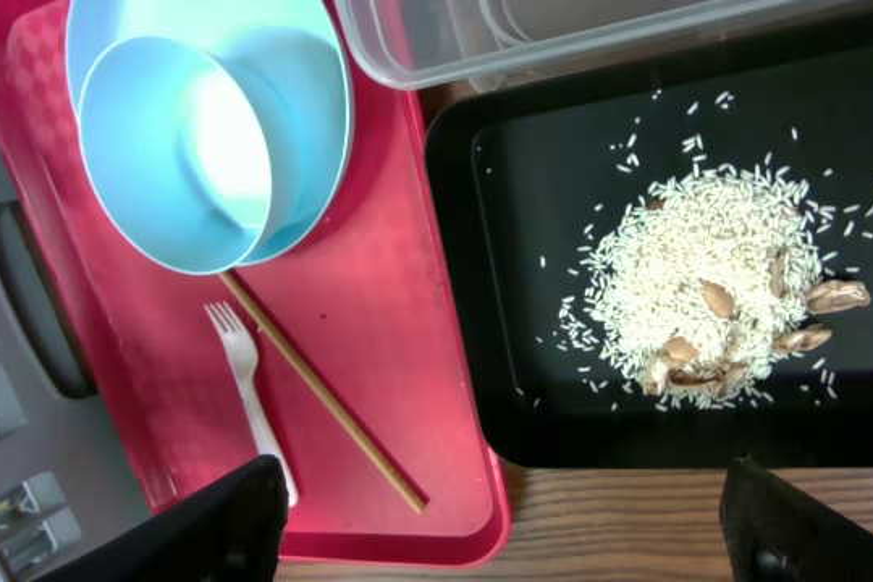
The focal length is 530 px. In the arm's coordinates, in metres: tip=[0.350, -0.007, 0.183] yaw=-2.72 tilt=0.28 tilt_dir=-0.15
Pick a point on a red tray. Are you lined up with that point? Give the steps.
Red tray: pixel (354, 291)
Where the gripper would land: (590, 258)
Offset right in the picture ≈ -0.139 m
Offset up in the picture ≈ -0.029 m
Picture right, in the arm's axes = (cos(yaw), sin(yaw)) = (cos(-2.72), sin(-2.72)) = (-0.912, -0.409)
Picture up, in the arm's axes = (-sin(yaw), cos(yaw)) = (0.409, -0.912)
Move = offset right * picture right + offset up * picture up = -0.139 * (-0.912, -0.409) + (-0.029) * (0.409, -0.912) = (0.115, 0.083) m
New position = tip + move = (0.350, -0.007) + (0.115, 0.083) = (0.465, 0.076) m
Distance to move = sqrt(0.115^2 + 0.083^2) = 0.142 m
Lined up (within 0.02 m)? 0.142 >= 0.02, so no
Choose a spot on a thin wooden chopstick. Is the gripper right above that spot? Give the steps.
Thin wooden chopstick: pixel (401, 485)
Where the gripper would land: (590, 258)
Offset right in the picture ≈ -0.115 m
Offset up in the picture ≈ -0.162 m
Picture right, in the arm's axes = (cos(yaw), sin(yaw)) = (cos(-2.72), sin(-2.72)) = (-0.912, -0.409)
Picture up, in the arm's axes = (-sin(yaw), cos(yaw)) = (0.409, -0.912)
Move = offset right * picture right + offset up * picture up = -0.115 * (-0.912, -0.409) + (-0.162) * (0.409, -0.912) = (0.039, 0.195) m
New position = tip + move = (0.350, -0.007) + (0.039, 0.195) = (0.389, 0.188) m
Distance to move = sqrt(0.039^2 + 0.195^2) = 0.199 m
Lined up (within 0.02 m)? 0.199 >= 0.02, so no
